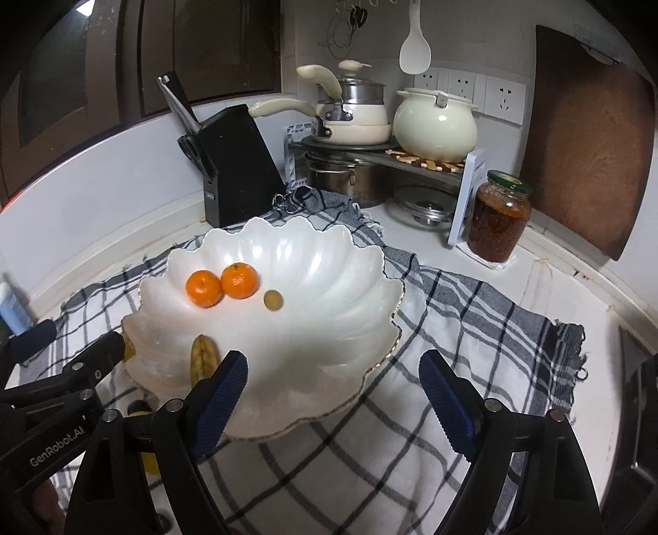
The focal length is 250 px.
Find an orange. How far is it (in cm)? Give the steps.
Position in the image: (238, 277)
Endpoints: (239, 262), (239, 298)
Apparent size = 298 − 262 = 36 px
Physical size ≈ 4.4 cm
Distance = focal length × physical size / apparent size = 250 × 4.4 / 36 = 30.6 cm
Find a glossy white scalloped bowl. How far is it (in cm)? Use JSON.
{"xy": [311, 353], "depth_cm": 24.8}
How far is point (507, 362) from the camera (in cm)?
22.8
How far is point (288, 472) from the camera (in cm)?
16.4
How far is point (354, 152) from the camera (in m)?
0.425
